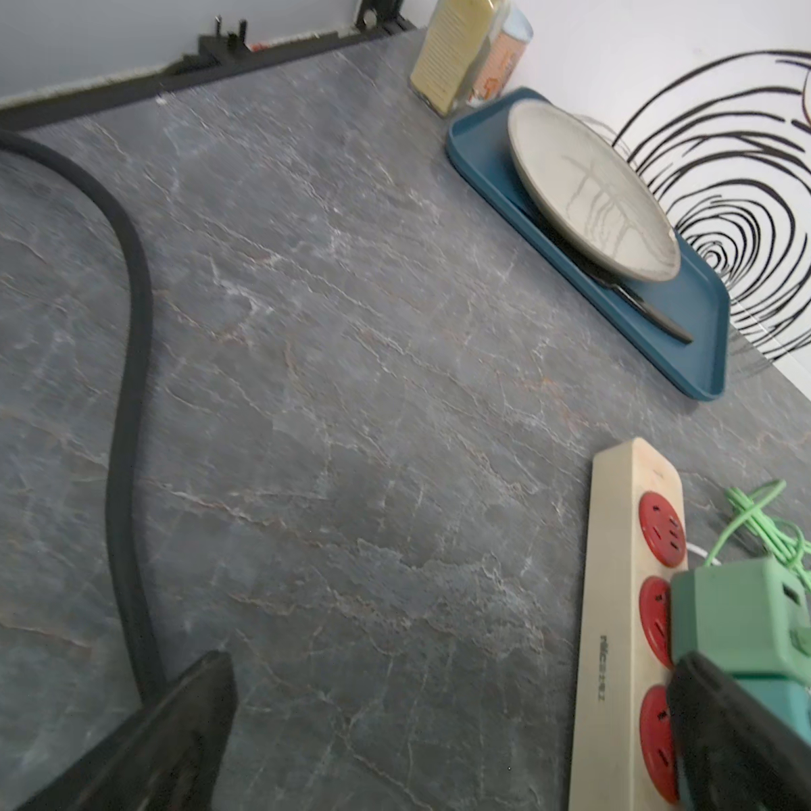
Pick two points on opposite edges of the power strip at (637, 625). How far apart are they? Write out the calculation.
True span ≈ 3.7 cm
Opposite edges: (581, 623), (669, 627)
Span in the image = √((669 − 581)² + (627 − 623)²) = 88 px
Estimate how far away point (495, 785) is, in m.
0.170
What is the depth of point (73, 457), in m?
0.150
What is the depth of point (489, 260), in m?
0.323
